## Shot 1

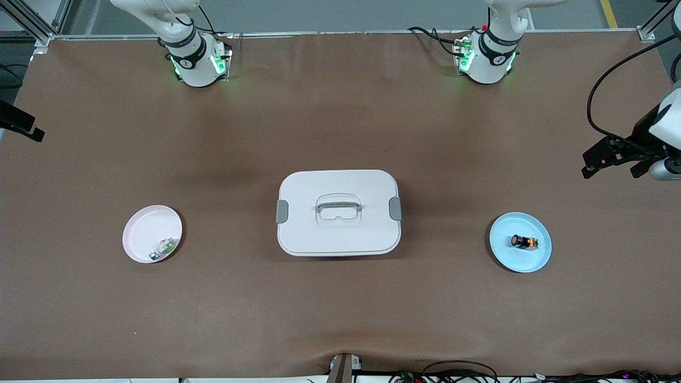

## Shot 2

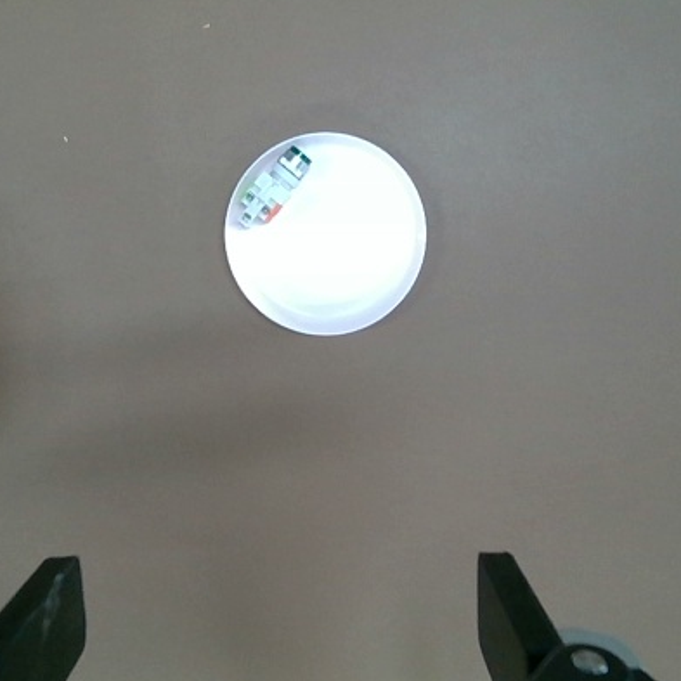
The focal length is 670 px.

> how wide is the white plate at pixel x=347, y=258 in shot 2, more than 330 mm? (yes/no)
No
